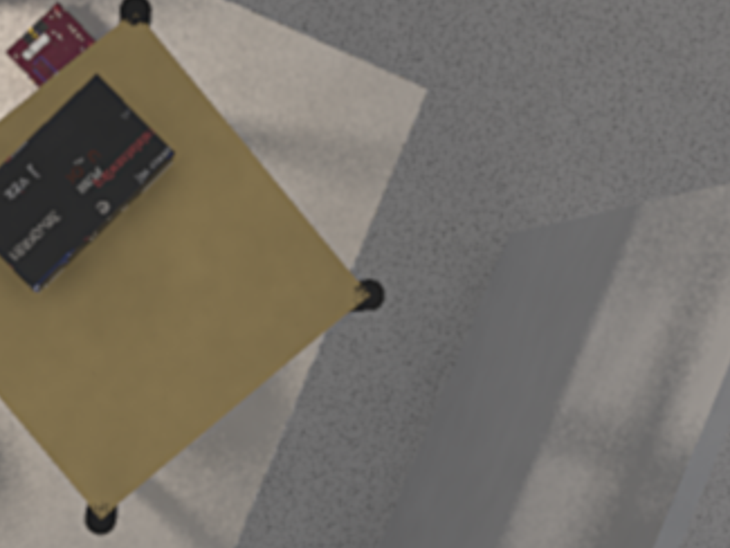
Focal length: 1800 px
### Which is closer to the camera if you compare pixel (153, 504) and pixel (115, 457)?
Pixel (115, 457)

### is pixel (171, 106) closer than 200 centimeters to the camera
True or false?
True

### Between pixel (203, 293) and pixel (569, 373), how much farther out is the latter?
81.5 centimeters

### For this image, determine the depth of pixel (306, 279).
118.8 centimeters

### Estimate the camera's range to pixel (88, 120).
109.6 centimeters

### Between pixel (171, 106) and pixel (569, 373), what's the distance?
91.4 centimeters

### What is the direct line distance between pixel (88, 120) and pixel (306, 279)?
18.7 centimeters

